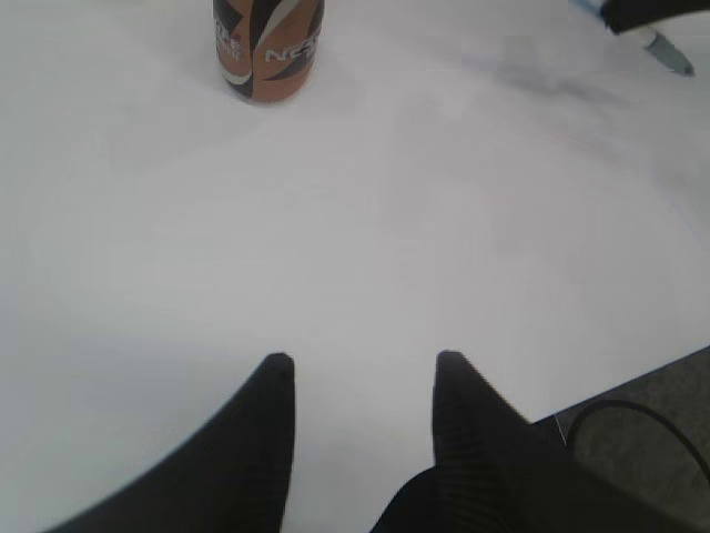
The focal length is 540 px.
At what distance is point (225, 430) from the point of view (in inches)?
3.37

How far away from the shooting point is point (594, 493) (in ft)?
0.226

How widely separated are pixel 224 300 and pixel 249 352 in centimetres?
3.3

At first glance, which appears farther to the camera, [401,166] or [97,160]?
[401,166]

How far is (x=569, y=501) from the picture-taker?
0.219 feet

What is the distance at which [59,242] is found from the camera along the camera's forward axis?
0.305 metres

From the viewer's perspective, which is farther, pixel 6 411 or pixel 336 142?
pixel 336 142

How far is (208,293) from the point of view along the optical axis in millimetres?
317

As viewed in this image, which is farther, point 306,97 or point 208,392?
point 306,97

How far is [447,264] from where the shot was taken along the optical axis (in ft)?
1.151

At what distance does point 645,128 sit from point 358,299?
0.249 metres

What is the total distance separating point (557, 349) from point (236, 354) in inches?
8.02

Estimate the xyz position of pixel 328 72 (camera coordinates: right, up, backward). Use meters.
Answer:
(-0.018, 0.115, -0.358)

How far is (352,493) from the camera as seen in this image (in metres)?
0.315

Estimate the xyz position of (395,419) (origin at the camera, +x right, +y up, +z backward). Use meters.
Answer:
(0.024, -0.102, -0.327)

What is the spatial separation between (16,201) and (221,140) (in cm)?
11.7

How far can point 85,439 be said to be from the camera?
291 mm

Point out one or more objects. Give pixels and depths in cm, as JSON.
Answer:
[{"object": "brown coffee bottle", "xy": [269, 47], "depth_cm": 28.0}]
